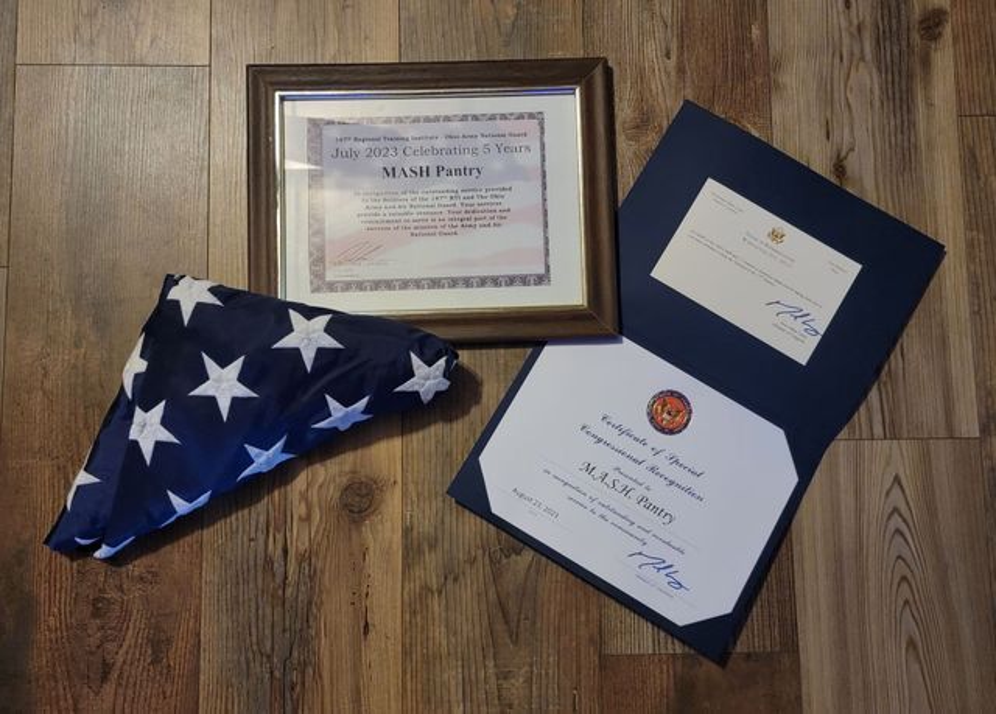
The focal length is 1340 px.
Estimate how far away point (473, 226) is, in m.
1.285
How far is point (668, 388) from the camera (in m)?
1.278
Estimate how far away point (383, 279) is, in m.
1.276
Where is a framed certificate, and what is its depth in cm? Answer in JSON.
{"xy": [438, 193], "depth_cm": 128.7}
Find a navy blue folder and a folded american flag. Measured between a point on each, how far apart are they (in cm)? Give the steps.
Navy blue folder: pixel (738, 349), depth ≈ 128.3 cm
Folded american flag: pixel (235, 403), depth ≈ 121.6 cm
Gap in the image plane ≈ 47.1 cm
Depth gap = 128.3 - 121.6 = 6.7 cm
Total distance = √(gap in the image plane² + depth gap²) = √(47.1² + 6.7²) = 47.6 cm
